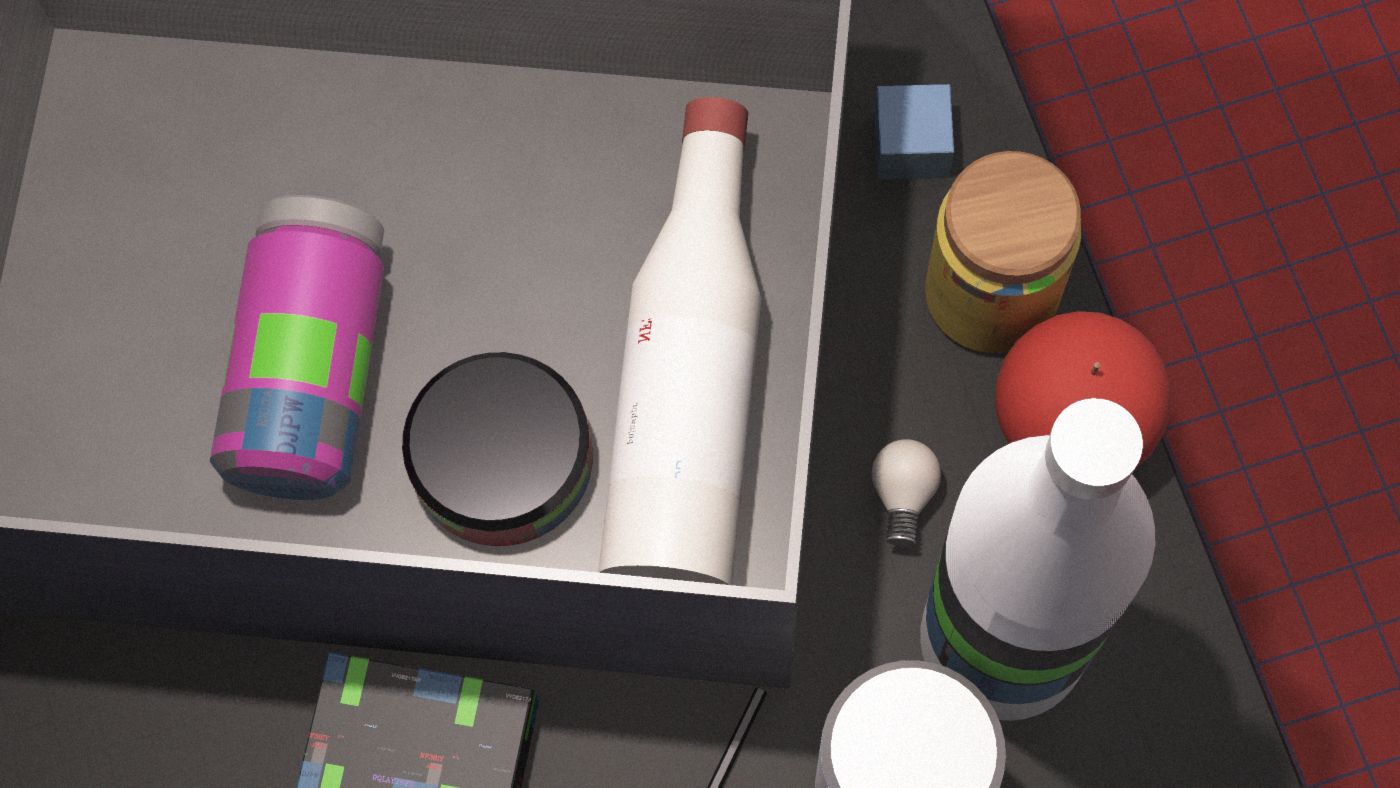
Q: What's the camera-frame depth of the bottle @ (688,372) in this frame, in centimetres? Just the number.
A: 101.8
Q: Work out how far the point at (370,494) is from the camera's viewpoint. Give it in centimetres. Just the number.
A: 106.7
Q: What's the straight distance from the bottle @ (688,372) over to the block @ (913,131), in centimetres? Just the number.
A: 17.2
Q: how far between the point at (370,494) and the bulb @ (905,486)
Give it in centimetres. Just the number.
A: 24.8
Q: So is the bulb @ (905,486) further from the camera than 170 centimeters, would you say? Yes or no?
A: No.
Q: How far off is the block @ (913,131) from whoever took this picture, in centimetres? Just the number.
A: 108.8
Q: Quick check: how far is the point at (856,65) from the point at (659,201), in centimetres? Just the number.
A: 12.1
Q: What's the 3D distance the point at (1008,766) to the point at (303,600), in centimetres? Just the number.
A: 32.0
